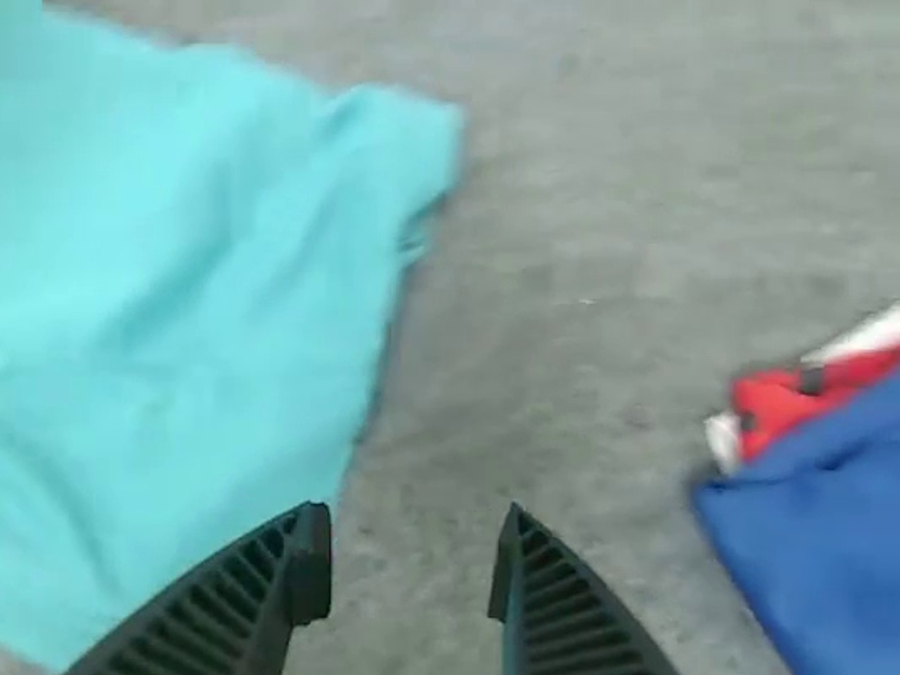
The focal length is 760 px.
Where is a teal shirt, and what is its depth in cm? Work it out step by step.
Location: (115, 319)
Edges: (7, 647), (153, 43)
Apparent size = √((153 − 7)² + (647 − 43)²) = 621 px
Real size ≈ 20.2 cm
Distance = focal length × real size / apparent size = 760 × 20.2 / 621 = 24.7 cm
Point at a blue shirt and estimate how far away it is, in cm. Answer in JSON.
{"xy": [818, 536], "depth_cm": 24.5}
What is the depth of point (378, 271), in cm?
25.6
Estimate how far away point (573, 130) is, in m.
0.295
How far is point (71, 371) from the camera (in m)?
0.242
